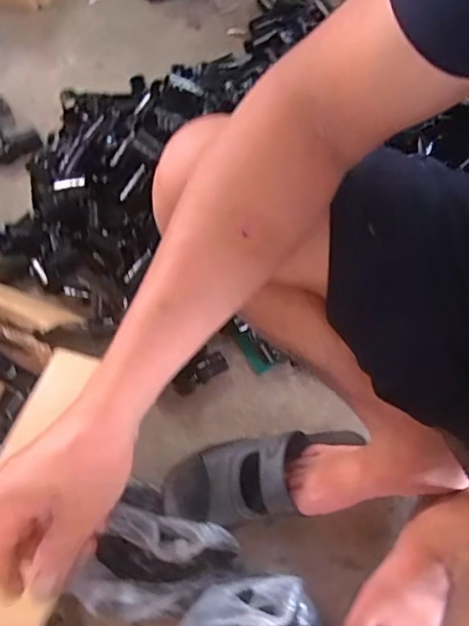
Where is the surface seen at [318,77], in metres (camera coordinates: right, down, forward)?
(0.053, -0.135, 0.341)

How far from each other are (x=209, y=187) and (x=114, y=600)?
0.493 m

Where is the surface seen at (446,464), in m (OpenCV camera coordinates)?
(0.243, 0.176, 0.572)

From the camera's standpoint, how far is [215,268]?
0.360m

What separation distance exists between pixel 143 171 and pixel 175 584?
0.525 meters

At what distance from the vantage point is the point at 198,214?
1.163 feet

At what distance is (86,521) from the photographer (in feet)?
1.134

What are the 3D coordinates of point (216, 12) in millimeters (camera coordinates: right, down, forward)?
(-25, -570, 1155)

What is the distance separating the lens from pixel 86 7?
116.4cm

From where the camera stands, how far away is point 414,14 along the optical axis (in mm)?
299

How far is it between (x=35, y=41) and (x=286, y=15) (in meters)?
0.461

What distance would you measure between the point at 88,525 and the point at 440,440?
0.400m

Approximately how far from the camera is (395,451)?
582 millimetres

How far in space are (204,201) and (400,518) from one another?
1.691 feet

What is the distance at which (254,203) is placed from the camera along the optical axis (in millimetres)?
363

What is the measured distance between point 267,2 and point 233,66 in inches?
7.83

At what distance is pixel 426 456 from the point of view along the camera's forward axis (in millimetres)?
574

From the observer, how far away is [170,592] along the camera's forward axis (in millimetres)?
597
